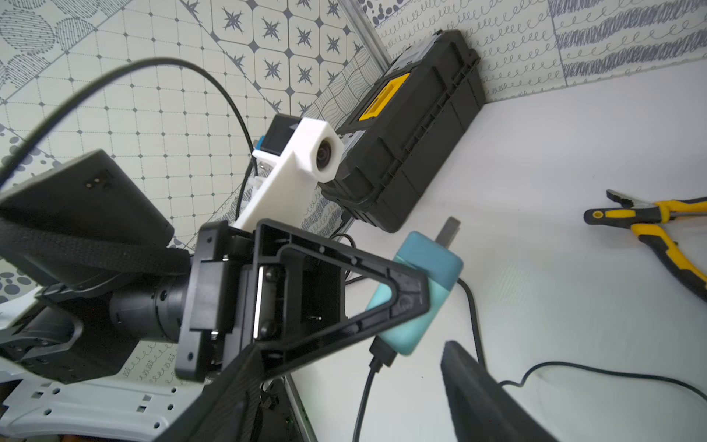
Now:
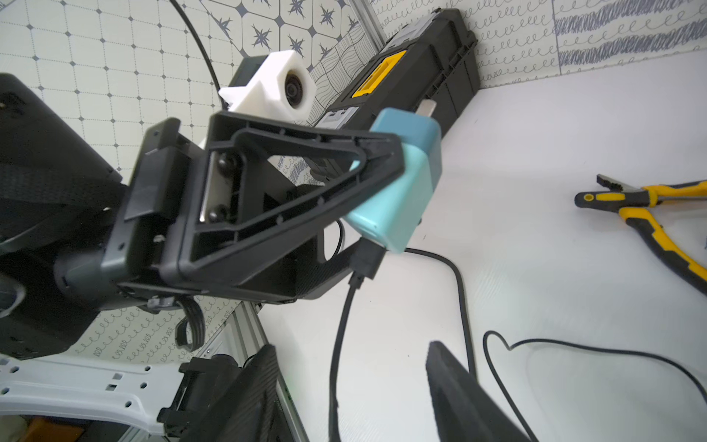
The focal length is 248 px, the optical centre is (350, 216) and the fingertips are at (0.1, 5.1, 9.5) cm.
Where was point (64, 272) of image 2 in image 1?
[118, 309]
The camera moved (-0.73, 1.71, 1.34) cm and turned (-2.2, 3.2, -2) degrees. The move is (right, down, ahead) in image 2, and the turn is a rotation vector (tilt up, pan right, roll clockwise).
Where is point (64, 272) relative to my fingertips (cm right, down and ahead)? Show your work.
In image 1: (118, 309)
Lens distortion: small, but non-square pixels can throw off triangulation
Estimated depth ≈ 13.4 cm
Right of the camera = (x − centre x) × depth ÷ focal length = (64 − 350) × 13.4 ÷ 248 = -15.5 cm
Down from the camera = (y − centre y) × depth ÷ focal length = (272 − 216) × 13.4 ÷ 248 = 3.0 cm
Offset = (right, down, depth) − fingertips = (-15.5, 3.0, 13.4) − (0.1, 5.1, 9.5) = (-15.6, -2.1, 3.9) cm
Between the fingers? no
